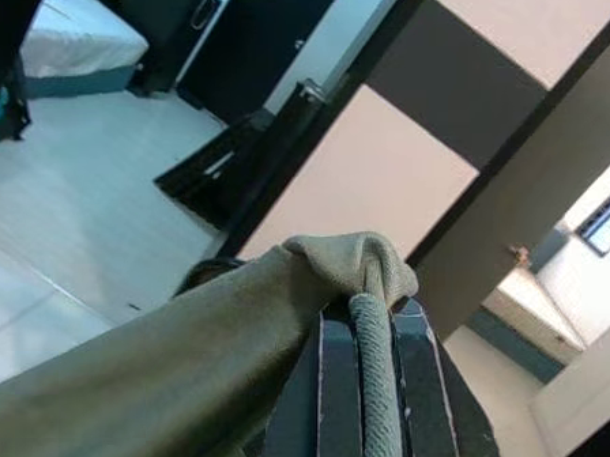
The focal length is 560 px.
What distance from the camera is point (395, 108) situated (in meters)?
1.199

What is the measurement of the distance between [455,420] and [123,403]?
62mm

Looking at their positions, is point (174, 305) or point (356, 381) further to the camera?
point (174, 305)

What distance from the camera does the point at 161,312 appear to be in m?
0.112

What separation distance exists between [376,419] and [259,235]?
1.259 metres

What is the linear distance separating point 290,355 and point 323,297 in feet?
0.040

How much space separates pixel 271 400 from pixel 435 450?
4.3 centimetres

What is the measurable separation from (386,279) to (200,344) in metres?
0.037

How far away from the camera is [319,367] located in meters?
0.078

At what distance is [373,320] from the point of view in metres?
0.085

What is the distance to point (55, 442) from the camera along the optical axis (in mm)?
101

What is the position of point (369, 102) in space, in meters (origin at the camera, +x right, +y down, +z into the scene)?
(0.141, -0.276, 1.205)

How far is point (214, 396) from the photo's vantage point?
0.100 metres

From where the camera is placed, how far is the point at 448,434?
6.8 centimetres

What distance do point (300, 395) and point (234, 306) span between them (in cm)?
3.4

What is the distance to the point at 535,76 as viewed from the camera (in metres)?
1.146

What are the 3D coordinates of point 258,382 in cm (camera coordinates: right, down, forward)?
(-0.9, 2.8, 10.1)

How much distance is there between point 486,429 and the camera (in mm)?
69

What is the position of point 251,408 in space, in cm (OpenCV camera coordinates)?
(-1.0, 3.3, 10.2)
